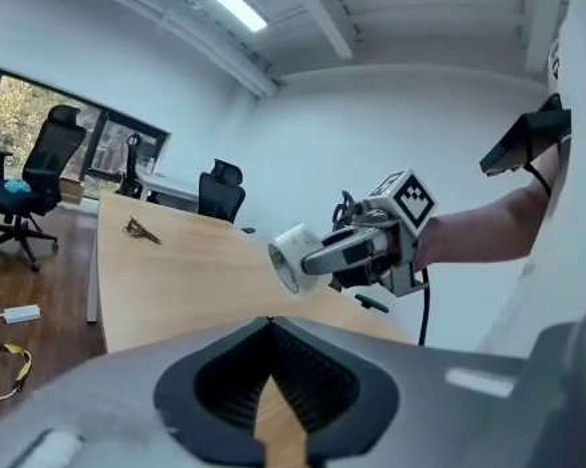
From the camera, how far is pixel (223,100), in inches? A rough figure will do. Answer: 96 in.
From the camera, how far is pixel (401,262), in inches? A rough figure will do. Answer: 10 in.
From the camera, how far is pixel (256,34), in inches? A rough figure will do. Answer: 69 in.
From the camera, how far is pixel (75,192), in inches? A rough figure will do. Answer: 62 in.
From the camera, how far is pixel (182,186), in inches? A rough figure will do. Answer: 80 in.
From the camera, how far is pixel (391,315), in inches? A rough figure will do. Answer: 54 in.
